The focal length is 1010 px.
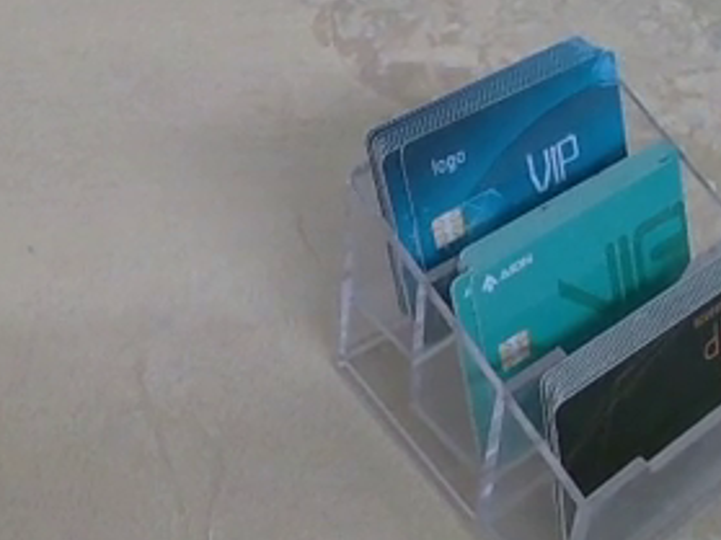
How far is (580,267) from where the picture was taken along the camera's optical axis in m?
0.285

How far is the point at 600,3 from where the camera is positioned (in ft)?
1.457

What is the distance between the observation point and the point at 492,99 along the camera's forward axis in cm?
28.3

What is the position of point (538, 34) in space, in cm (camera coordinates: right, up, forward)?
(7.1, 9.6, 42.3)

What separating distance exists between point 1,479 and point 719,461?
200 mm

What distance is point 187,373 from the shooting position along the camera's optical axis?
29.3 cm

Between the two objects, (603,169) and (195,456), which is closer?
(195,456)

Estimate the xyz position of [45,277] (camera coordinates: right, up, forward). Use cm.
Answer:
(-9.6, -0.2, 29.9)

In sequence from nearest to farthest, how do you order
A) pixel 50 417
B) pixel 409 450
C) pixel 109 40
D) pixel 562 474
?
pixel 562 474 → pixel 50 417 → pixel 409 450 → pixel 109 40

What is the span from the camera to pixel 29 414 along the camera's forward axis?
0.893 ft

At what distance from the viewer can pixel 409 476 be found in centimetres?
29.2

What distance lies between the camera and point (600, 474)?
26.6 centimetres

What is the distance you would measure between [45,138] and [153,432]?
11.4 centimetres

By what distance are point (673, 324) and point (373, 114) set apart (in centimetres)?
14.0

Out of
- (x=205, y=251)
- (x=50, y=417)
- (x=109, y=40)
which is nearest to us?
(x=50, y=417)

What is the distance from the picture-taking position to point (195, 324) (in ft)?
0.994

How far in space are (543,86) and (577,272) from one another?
0.053 meters

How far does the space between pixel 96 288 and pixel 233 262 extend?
0.045m

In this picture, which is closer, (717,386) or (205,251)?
(717,386)

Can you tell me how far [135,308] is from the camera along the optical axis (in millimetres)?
301

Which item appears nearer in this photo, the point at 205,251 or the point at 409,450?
the point at 409,450

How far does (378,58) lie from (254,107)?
2.32 inches

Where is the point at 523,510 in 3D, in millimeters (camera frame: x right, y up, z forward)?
(42, -63, 270)
